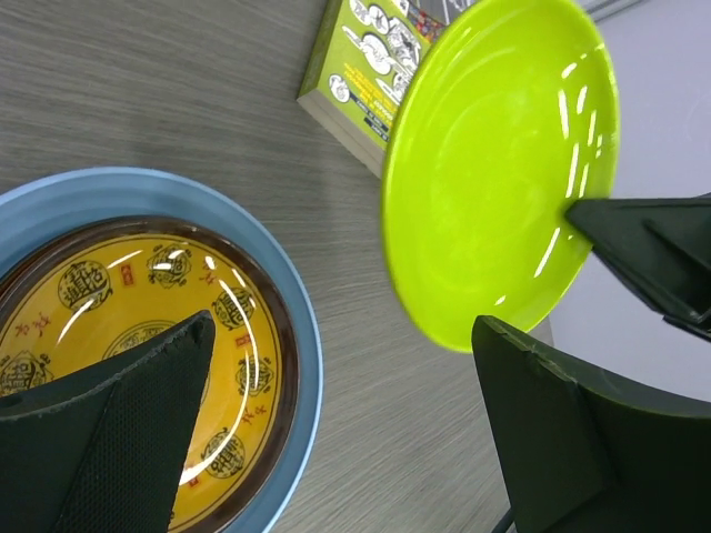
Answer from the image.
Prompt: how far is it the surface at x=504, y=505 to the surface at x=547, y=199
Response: 16.6 inches

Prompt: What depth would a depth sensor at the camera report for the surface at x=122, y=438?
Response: 3.4 inches

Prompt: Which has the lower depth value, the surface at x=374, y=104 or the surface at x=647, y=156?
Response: The surface at x=374, y=104

